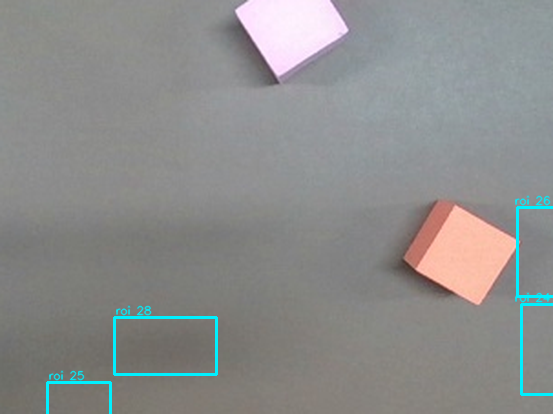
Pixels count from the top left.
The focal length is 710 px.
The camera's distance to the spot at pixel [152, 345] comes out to 62.6 cm.
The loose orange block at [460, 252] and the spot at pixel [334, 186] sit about 12.3 cm from each other.
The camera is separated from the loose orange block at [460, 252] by 54.6 cm.
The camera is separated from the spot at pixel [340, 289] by 61.6 cm.
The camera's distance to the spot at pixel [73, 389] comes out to 63.3 cm.
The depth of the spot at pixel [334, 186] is 60.9 cm.
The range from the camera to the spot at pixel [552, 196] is 60.3 cm.
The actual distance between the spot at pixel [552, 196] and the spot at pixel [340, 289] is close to 19.5 cm.
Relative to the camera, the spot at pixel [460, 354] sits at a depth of 61.8 cm.
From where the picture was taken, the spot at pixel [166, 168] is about 61.2 cm away.
